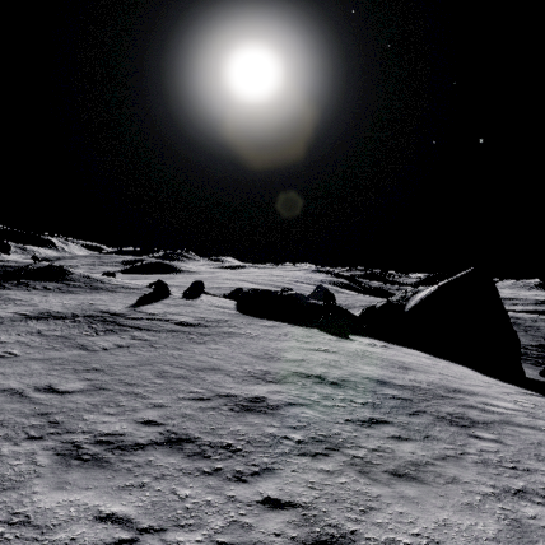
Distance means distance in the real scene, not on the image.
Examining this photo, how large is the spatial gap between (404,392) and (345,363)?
3696 mm

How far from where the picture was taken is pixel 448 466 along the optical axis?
8.51 m

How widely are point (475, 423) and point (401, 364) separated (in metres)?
7.28

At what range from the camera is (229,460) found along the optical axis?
329 inches

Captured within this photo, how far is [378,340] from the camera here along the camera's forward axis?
28.3 m

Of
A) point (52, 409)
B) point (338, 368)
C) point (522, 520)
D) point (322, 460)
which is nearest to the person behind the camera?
point (522, 520)

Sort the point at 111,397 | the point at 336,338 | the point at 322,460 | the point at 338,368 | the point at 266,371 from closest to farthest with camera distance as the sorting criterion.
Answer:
the point at 322,460 → the point at 111,397 → the point at 266,371 → the point at 338,368 → the point at 336,338

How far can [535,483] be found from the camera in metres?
8.02

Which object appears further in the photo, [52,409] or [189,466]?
[52,409]

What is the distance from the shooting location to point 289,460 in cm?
845

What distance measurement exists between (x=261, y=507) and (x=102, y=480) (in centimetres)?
278

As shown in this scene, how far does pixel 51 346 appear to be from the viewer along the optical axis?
16.7m

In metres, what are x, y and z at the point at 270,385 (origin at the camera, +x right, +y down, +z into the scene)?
(-0.01, 3.60, 13.45)

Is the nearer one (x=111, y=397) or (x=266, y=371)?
(x=111, y=397)

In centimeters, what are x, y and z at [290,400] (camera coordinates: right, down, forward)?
(58, 367, 1208)

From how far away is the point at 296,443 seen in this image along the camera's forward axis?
9.22 m

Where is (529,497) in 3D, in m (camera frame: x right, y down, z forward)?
(4.70, 4.08, 7.48)

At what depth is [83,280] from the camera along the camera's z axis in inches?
1569

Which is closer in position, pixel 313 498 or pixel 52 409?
pixel 313 498

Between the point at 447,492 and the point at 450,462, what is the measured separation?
132cm

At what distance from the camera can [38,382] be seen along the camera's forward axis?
40.8 ft

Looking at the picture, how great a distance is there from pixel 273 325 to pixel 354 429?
592 inches

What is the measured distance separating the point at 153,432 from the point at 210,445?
4.65 feet
